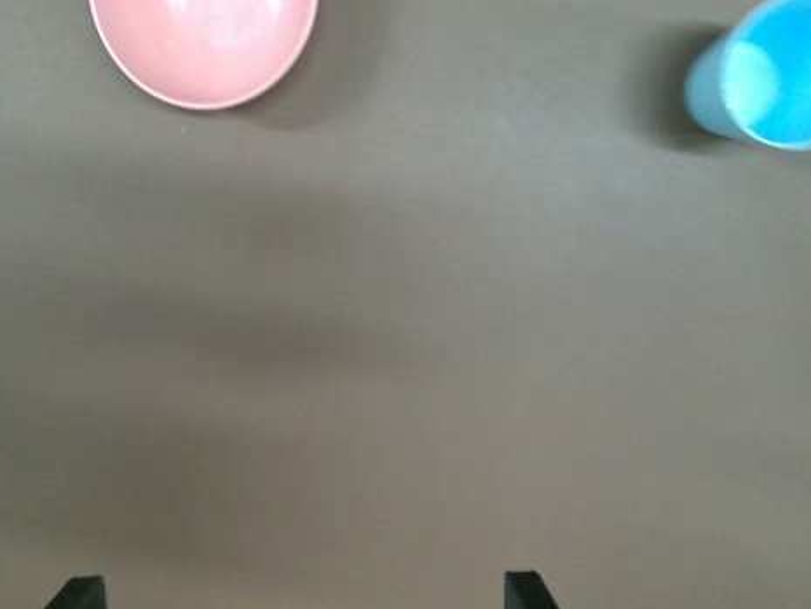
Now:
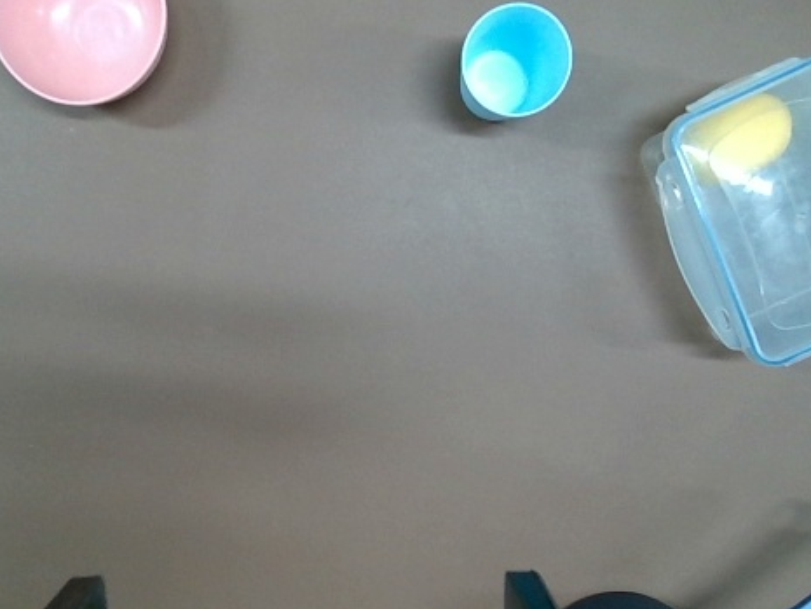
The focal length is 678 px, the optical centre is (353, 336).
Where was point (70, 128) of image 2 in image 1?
[182, 127]
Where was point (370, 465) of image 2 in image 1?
[522, 539]
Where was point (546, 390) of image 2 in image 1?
[749, 469]
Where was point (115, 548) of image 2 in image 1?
[222, 605]
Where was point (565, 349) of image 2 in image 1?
[781, 424]
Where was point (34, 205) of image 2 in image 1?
[138, 219]
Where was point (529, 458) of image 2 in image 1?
[717, 545]
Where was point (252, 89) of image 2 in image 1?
[411, 85]
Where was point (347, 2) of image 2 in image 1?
out of view
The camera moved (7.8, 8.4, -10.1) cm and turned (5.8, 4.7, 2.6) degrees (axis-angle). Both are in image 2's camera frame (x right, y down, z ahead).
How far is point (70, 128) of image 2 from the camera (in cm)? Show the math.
Same point in image 1: (182, 127)
Lens distortion: small
Without the rotation = (182, 127) rotated by (-5.8, -4.7, -2.6) degrees = (119, 205)
Shift in y = 205 - 128 = 77 px
Pixels from centre = 205 - 336 = -131 px
Depth = (focal length * move down - pixels from centre * move ahead) / shift = (678 * 8.4 - (-131) * (-10.1)) / 77 = (5695.2 - 1323.1) / 77 = 4372.1 / 77 = 56.8 cm
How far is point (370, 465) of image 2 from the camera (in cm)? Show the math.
Same point in image 1: (522, 539)
Lens distortion: small
Without the rotation = (522, 539) rotated by (-5.8, -4.7, -2.6) degrees = (480, 605)
Shift in y = 605 - 465 = 140 px
Pixels from centre = 605 - 336 = 269 px
Depth = (focal length * move down - pixels from centre * move ahead) / shift = (678 * 8.4 - 269 * (-10.1)) / 140 = (5695.2 - (-2716.9)) / 140 = 8412.1 / 140 = 60.1 cm
